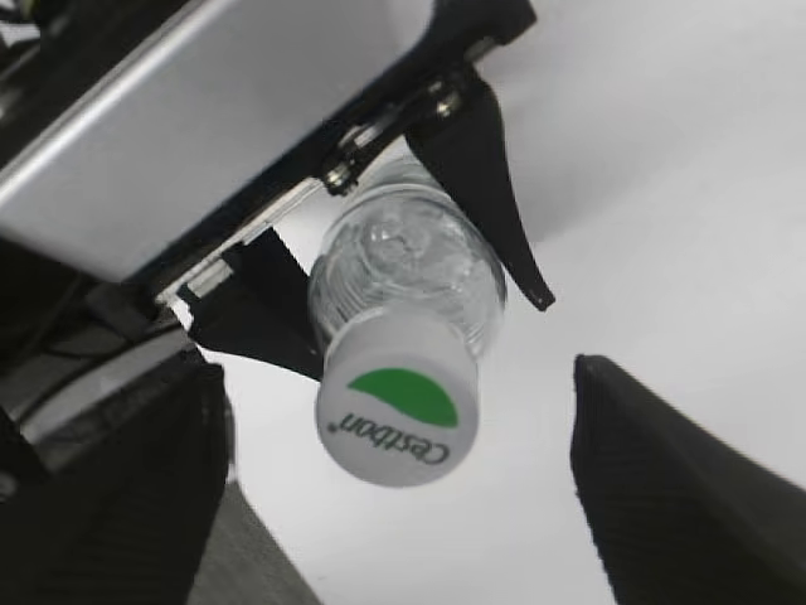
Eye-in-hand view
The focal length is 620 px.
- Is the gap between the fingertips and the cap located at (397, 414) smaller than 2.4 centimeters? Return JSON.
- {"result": true}
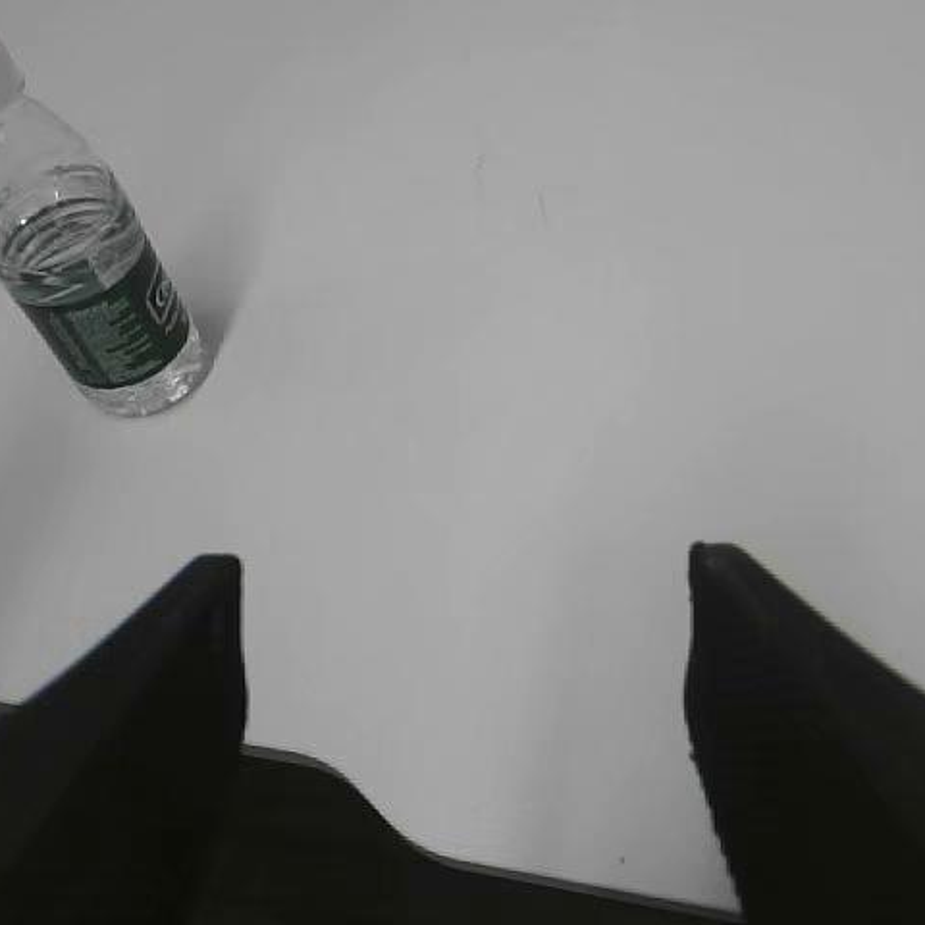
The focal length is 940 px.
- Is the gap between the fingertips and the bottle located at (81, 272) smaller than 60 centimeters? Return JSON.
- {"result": true}
